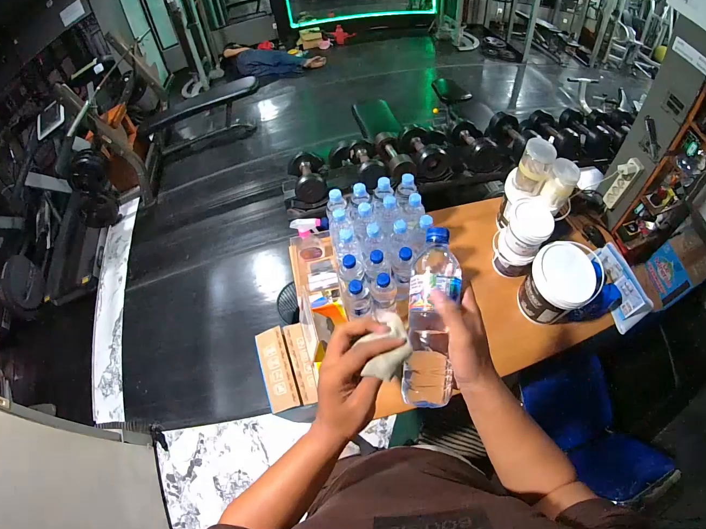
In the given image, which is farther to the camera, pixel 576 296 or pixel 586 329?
pixel 586 329

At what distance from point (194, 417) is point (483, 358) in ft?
5.62

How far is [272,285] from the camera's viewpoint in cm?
199.1

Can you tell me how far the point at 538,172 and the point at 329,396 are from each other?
33.61 inches

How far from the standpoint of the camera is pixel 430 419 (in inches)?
56.08

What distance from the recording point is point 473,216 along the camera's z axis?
3.548 feet

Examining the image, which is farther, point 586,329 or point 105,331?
point 105,331

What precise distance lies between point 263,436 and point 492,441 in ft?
4.67

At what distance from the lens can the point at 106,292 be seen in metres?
1.99

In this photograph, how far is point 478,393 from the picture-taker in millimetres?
353

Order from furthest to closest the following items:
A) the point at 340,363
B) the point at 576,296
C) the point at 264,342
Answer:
the point at 264,342
the point at 576,296
the point at 340,363

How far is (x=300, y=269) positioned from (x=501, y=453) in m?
0.79

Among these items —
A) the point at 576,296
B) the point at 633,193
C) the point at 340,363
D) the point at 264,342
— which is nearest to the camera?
the point at 340,363

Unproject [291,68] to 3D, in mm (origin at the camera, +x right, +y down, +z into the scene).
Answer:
(-683, -2112, 3093)

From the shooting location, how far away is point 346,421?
34.1 centimetres

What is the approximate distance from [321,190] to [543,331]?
835 mm

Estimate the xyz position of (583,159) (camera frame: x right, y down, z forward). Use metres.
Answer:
(1.018, -0.478, 1.162)

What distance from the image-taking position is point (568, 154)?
1101 mm

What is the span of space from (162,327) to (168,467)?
87.7 centimetres

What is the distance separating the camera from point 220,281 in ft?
6.57

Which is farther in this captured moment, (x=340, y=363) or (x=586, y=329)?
(x=586, y=329)

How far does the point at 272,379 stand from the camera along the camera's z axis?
4.145ft

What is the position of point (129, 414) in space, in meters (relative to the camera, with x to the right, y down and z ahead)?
(-1.367, 0.885, 1.514)
